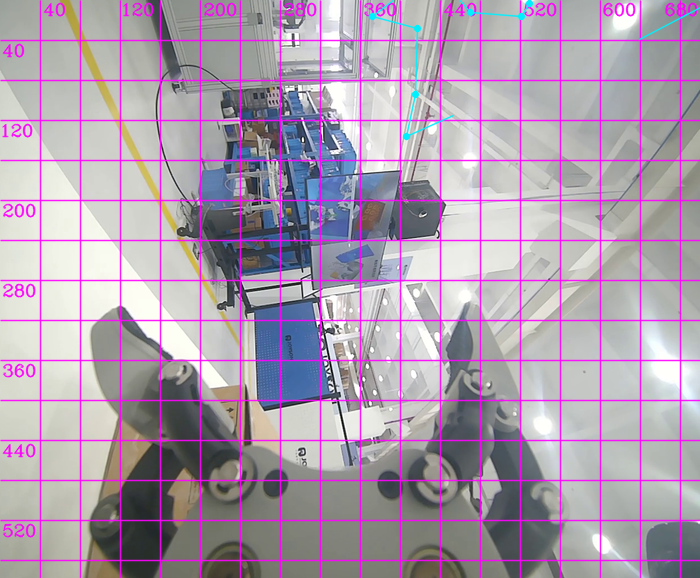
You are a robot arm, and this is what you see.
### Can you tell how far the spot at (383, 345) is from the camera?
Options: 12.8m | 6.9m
6.9m

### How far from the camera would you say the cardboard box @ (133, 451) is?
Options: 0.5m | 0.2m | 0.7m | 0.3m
0.3m

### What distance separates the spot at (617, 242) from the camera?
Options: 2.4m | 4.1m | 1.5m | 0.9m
4.1m

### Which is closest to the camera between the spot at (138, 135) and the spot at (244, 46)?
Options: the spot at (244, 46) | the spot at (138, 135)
the spot at (138, 135)

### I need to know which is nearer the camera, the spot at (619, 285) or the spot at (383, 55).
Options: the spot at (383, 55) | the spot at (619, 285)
the spot at (383, 55)

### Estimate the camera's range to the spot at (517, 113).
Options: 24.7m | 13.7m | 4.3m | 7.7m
4.3m

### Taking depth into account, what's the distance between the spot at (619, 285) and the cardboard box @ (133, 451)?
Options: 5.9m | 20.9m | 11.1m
5.9m

